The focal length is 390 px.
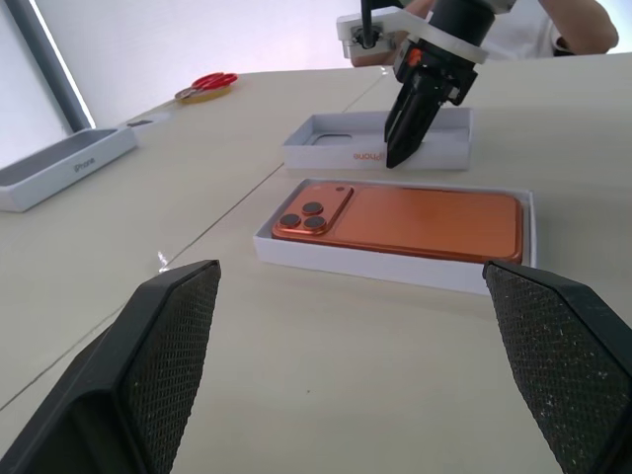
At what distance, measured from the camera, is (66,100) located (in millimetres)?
884

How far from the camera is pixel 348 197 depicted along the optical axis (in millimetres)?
299

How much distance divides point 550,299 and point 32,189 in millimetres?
525

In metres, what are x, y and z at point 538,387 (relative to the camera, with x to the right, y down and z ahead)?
(0.045, 0.030, 0.078)

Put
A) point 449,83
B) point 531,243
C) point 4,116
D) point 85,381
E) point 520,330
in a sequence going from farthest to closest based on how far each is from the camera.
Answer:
point 4,116 → point 449,83 → point 531,243 → point 520,330 → point 85,381

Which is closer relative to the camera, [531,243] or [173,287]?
[173,287]

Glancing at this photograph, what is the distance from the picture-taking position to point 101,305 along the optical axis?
270mm

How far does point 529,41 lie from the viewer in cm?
92.5

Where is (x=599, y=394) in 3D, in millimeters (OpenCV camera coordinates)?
(45, 25, 61)

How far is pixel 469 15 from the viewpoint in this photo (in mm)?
278

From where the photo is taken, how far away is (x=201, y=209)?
364 millimetres

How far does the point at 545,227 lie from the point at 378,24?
0.607ft

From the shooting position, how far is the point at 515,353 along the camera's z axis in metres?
0.088

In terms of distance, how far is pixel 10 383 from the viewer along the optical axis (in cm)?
22.5

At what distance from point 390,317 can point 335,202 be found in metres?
0.106

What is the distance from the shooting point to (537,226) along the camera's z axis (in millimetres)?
261

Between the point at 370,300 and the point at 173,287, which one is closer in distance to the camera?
the point at 173,287

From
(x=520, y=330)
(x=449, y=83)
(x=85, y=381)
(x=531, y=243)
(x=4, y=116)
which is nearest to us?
(x=85, y=381)

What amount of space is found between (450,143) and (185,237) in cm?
24.5

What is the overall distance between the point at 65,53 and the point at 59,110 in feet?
0.419

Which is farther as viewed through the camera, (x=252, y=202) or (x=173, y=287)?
(x=252, y=202)

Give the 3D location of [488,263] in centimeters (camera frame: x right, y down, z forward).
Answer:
(4.4, 0.6, 9.9)

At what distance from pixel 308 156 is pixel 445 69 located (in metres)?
0.151
